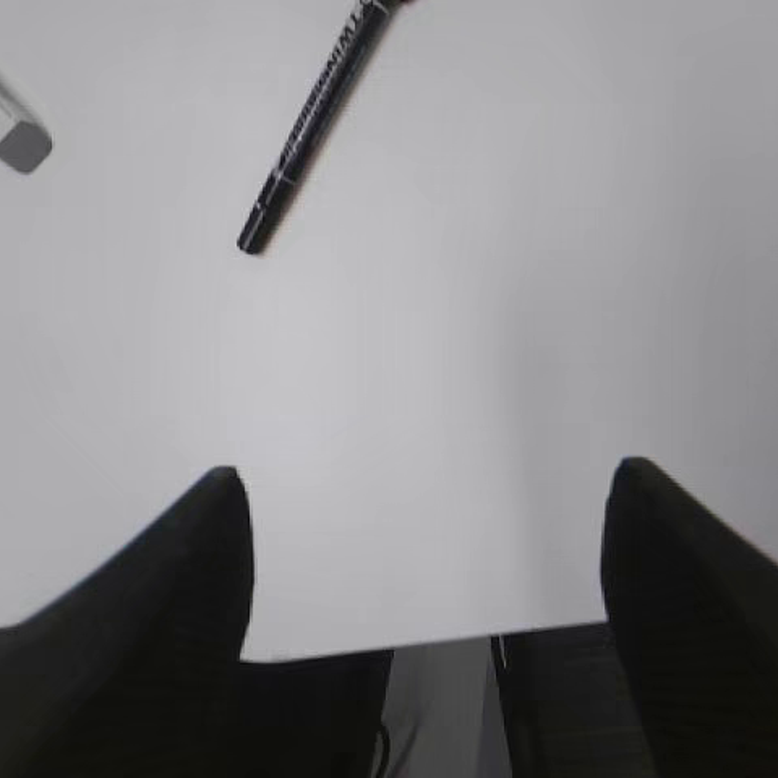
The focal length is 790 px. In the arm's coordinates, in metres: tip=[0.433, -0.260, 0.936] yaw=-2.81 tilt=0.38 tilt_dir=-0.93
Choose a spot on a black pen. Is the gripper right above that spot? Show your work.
Black pen: pixel (289, 170)
Where the gripper would land: (475, 402)
Gap right in the picture ≈ -0.060 m
Gap up in the picture ≈ 0.078 m
Picture right, in the arm's axes = (cos(yaw), sin(yaw)) = (cos(-2.81), sin(-2.81)) = (-0.946, -0.326)
Picture up, in the arm's axes = (-sin(yaw), cos(yaw)) = (0.326, -0.946)
Move = gap right × picture right + gap up × picture up = -0.060 × (-0.946, -0.326) + 0.078 × (0.326, -0.946) = (0.082, -0.054) m
New position = tip + move = (0.433, -0.260) + (0.082, -0.054) = (0.515, -0.314) m
Distance to move = √(0.082² + (-0.054)²) = 0.098 m
Lined up (within 0.02 m)? 0.098 ≥ 0.02, so no
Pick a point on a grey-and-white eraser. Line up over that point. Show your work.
Grey-and-white eraser: pixel (18, 138)
Where the gripper would land: (475, 402)
Gap right in the picture ≈ -0.150 m
Gap up in the picture ≈ 0.089 m
Picture right, in the arm's axes = (cos(yaw), sin(yaw)) = (cos(-2.81), sin(-2.81)) = (-0.946, -0.326)
Picture up, in the arm's axes = (-sin(yaw), cos(yaw)) = (0.326, -0.946)
Move = gap right × picture right + gap up × picture up = -0.150 × (-0.946, -0.326) + 0.089 × (0.326, -0.946) = (0.171, -0.035) m
New position = tip + move = (0.433, -0.260) + (0.171, -0.035) = (0.604, -0.295) m
Distance to move = √(0.171² + (-0.035)²) = 0.175 m
Lined up before the move (within 0.02 m)? 0.175 ≥ 0.02, so no
